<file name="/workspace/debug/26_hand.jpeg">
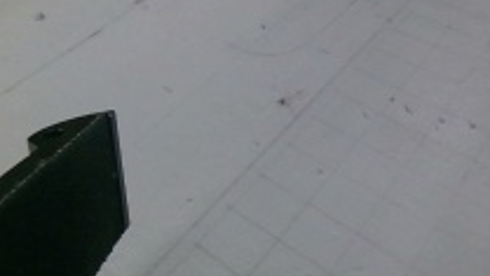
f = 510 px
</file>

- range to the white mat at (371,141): 223 millimetres
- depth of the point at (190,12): 295 millimetres
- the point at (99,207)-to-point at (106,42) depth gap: 190 millimetres
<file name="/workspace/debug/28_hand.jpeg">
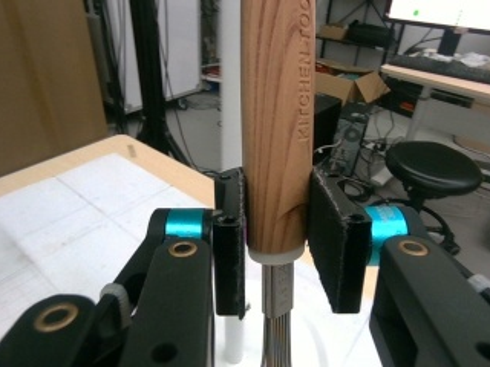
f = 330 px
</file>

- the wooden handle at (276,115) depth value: 90 millimetres
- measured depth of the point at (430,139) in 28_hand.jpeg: 1848 millimetres
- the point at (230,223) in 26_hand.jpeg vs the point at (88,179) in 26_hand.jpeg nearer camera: the point at (88,179) in 26_hand.jpeg
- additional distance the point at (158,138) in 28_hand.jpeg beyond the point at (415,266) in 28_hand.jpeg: 1481 millimetres
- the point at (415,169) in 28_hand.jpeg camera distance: 1088 millimetres
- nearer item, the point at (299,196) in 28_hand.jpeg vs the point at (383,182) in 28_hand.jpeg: the point at (299,196) in 28_hand.jpeg
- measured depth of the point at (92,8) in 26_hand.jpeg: 304 millimetres
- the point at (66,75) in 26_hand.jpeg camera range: 267 millimetres
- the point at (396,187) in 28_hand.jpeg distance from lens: 1802 millimetres
